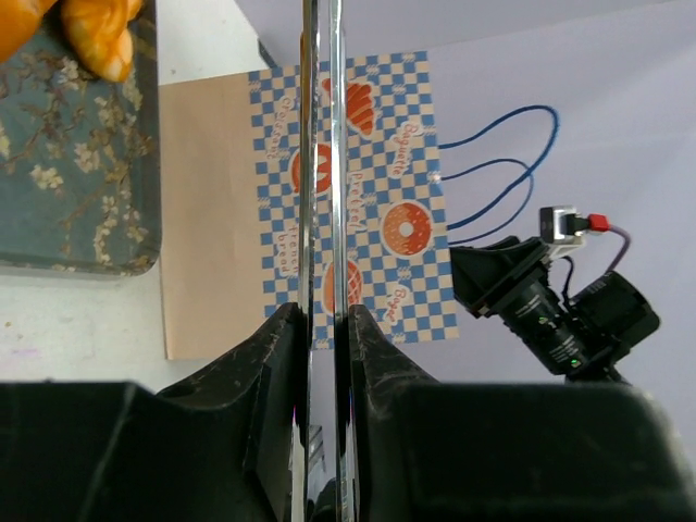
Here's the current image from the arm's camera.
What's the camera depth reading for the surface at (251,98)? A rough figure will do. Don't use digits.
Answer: Forty-two centimetres.
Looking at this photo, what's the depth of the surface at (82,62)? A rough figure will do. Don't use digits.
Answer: Thirty-three centimetres.
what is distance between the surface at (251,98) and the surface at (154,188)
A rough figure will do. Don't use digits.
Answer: Thirteen centimetres.
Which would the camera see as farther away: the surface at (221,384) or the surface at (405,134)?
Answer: The surface at (405,134).
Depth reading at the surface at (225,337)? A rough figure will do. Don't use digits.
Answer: Forty-one centimetres.
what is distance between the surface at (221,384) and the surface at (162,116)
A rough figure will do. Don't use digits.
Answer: Forty-two centimetres.
